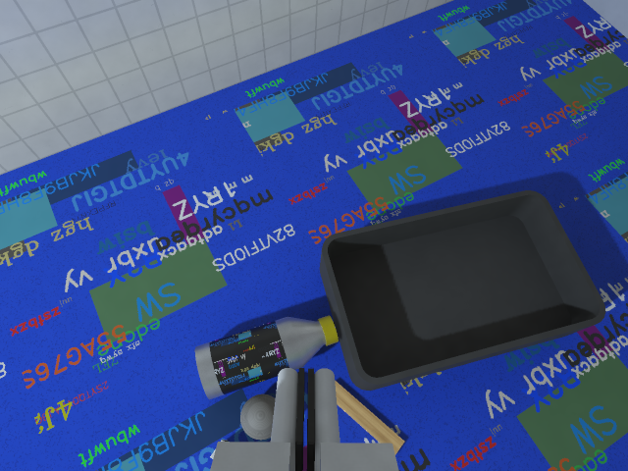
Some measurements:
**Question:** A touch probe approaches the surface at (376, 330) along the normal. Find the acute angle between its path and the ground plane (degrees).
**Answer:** 90

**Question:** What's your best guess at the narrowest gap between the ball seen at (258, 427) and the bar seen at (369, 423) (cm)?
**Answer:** 5

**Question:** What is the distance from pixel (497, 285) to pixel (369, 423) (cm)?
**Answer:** 22

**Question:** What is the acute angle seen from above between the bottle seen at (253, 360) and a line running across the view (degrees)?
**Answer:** 19

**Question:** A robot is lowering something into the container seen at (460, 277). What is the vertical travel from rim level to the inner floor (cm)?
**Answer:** 5

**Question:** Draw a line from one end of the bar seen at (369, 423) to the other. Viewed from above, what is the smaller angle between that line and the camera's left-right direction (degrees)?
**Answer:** 40

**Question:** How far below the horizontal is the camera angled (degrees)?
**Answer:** 65

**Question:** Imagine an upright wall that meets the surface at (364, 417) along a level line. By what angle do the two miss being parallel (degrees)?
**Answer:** 90

